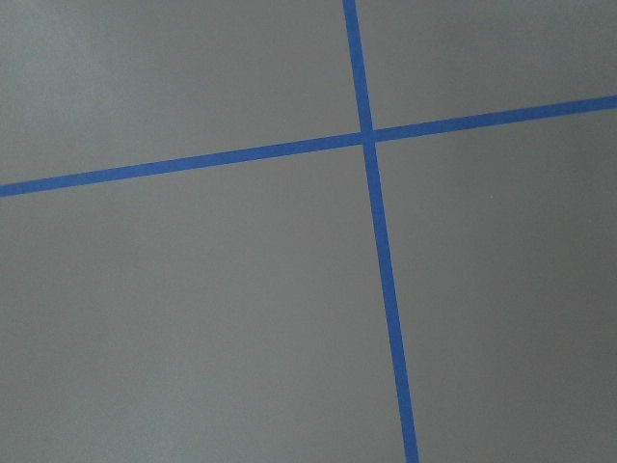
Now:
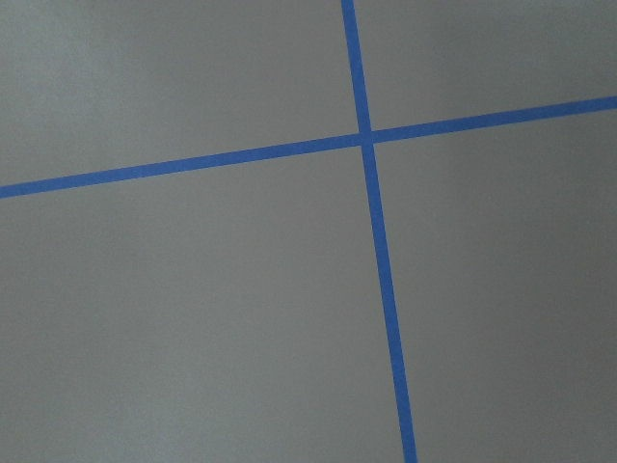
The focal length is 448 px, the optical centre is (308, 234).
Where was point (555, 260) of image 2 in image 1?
[570, 249]
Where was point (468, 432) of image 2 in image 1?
[475, 422]
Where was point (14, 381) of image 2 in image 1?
[11, 363]
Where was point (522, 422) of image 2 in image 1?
[531, 412]
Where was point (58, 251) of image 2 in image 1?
[57, 229]
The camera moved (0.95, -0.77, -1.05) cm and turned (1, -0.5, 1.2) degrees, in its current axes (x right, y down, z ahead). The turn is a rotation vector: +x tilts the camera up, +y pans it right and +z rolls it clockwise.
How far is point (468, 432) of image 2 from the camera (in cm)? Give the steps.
In image 1: (475, 422)
Lens distortion: small
With the camera's turn undone = (475, 422) rotated by (-1, 0.5, -1.2) degrees = (485, 428)
Parallax in x = 485 - 468 = 17 px
Pixels from centre = 485 - 308 = 177 px
Depth = (focal length × move right - pixels from centre × move ahead) / parallax = (448 × 0.95 - 177 × (-1.05)) / 17 = (425.6 - (-185.85)) / 17 = 611.45 / 17 = 36.0 cm
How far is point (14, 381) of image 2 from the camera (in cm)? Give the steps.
In image 1: (11, 363)
Lens distortion: small
With the camera's turn undone = (11, 363) rotated by (-1, 0.5, -1.2) degrees = (18, 377)
Parallax in x = 18 - 14 = 4 px, too small to triangulate
Estimated depth ≈ 38.0 cm
